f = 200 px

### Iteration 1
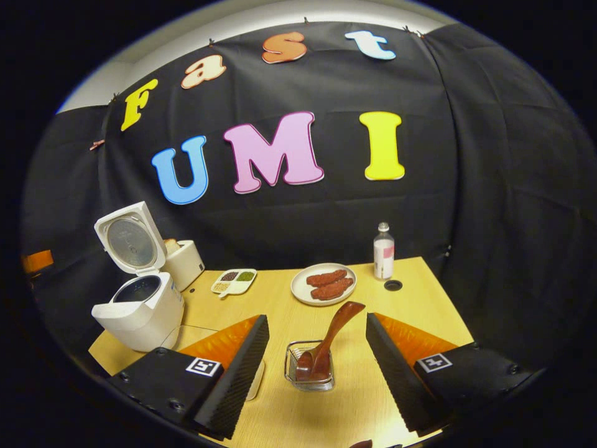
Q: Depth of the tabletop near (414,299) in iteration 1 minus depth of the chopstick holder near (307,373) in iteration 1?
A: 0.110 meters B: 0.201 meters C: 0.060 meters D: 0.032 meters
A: B: 0.201 meters

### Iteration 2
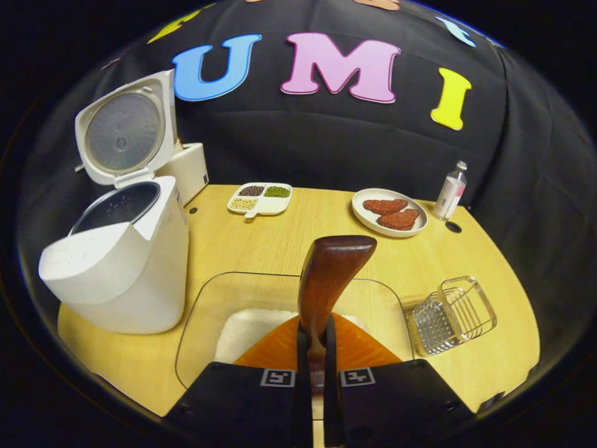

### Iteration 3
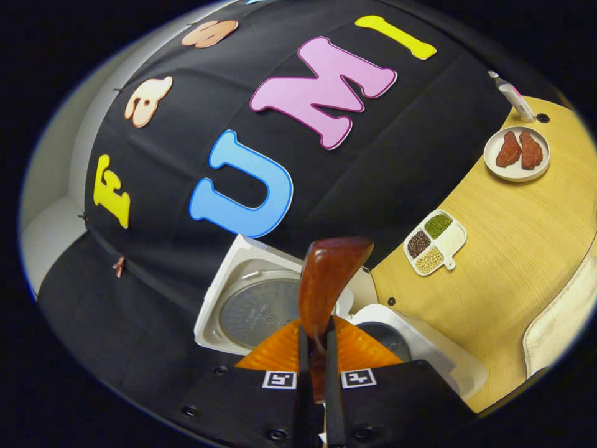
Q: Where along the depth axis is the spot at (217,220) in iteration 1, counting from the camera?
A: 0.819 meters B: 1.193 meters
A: A: 0.819 meters
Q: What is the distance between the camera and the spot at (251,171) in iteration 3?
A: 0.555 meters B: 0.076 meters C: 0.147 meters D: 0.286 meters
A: A: 0.555 meters
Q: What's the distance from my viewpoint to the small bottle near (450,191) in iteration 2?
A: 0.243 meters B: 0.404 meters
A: B: 0.404 meters
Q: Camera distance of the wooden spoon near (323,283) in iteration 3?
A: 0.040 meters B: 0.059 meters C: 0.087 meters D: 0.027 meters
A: C: 0.087 meters
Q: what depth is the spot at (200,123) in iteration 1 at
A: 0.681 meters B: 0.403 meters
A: A: 0.681 meters
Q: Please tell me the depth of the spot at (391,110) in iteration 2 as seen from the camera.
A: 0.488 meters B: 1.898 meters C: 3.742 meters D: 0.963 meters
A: A: 0.488 meters
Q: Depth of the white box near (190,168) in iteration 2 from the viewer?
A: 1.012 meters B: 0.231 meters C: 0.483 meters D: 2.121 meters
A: C: 0.483 meters
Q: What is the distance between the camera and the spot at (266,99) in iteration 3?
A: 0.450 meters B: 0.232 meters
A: A: 0.450 meters
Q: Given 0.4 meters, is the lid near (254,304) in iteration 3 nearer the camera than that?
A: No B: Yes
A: B: Yes
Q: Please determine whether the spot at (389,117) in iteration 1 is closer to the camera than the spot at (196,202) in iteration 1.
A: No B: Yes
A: B: Yes
